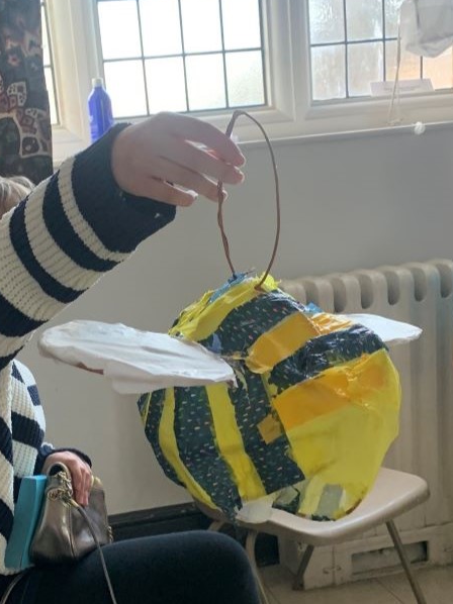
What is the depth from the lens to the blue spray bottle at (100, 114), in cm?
185.5
